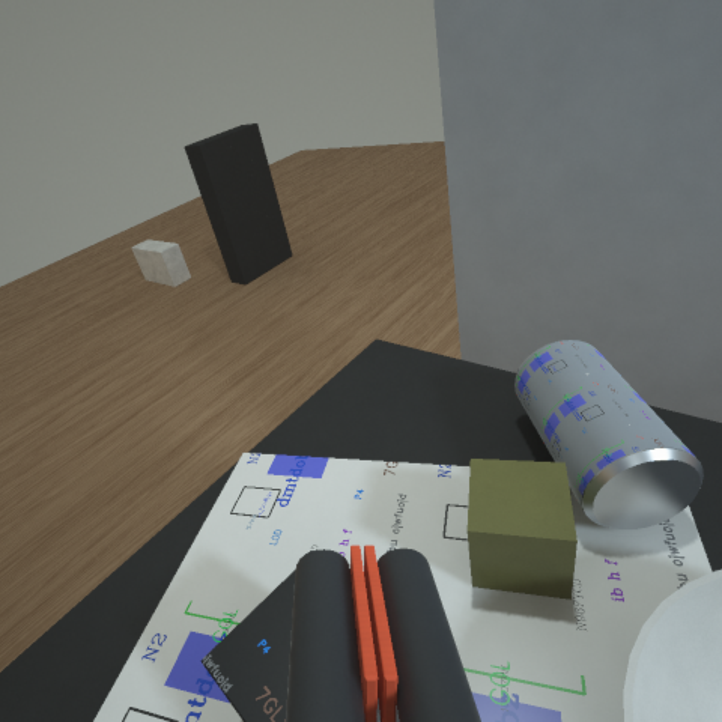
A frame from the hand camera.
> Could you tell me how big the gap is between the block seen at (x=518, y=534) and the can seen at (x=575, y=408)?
about 0.5 cm
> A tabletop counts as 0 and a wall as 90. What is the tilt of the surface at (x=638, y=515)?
about 90°
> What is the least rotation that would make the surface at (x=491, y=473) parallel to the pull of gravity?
about 90°
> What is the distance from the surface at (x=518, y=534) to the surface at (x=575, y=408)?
about 9.9 cm
